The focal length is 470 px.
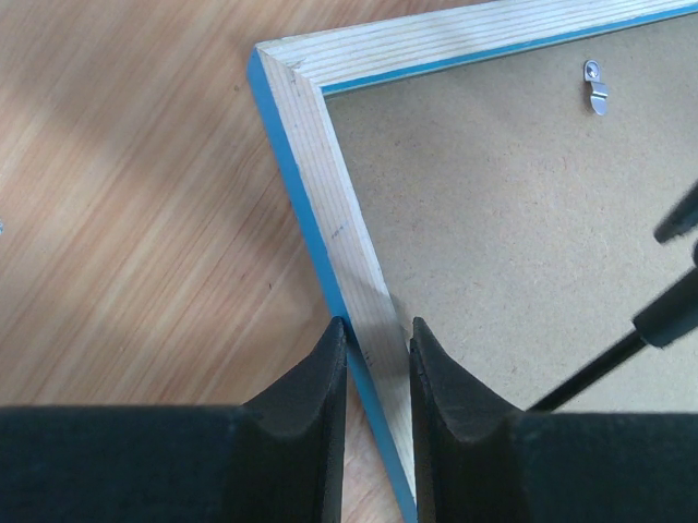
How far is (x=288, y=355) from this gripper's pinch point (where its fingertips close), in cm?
3.2

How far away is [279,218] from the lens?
0.495 ft

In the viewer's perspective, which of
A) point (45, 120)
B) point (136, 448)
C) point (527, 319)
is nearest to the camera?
point (136, 448)

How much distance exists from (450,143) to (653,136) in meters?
0.100

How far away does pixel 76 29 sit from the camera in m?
0.134

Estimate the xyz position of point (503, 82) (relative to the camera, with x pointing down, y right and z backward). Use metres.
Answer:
(-0.065, 0.056, -0.167)

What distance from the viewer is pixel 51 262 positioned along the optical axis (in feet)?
0.433

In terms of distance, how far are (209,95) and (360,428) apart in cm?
11.6

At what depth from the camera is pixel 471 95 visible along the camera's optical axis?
163 mm

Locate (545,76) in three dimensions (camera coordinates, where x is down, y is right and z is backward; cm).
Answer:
(-7.0, 7.5, -17.3)

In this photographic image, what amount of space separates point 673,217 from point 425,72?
10.8 centimetres

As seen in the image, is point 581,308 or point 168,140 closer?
point 168,140

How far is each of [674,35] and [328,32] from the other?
163mm

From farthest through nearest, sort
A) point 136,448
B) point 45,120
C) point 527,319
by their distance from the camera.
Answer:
point 527,319 > point 45,120 > point 136,448

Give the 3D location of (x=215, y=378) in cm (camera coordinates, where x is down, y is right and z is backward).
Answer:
(3.5, -4.0, -14.5)

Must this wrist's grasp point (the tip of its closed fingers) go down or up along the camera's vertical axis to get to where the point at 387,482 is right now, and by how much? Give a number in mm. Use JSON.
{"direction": "down", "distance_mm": 56}

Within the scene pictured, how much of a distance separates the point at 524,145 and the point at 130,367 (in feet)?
0.492

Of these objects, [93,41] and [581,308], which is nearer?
[93,41]

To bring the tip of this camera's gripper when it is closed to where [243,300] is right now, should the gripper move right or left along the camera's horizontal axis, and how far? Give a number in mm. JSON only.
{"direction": "left", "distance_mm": 43}

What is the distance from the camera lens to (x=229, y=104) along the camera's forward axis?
5.76 inches

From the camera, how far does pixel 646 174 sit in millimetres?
189

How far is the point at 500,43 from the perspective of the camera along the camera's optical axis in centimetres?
15.7

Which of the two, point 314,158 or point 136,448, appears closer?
point 136,448

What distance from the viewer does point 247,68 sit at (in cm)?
14.8

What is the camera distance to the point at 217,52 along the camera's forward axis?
145 mm

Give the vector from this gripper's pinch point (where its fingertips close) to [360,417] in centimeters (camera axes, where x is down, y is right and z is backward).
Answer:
(3.3, -0.7, -0.9)

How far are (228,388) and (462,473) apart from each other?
0.335 ft
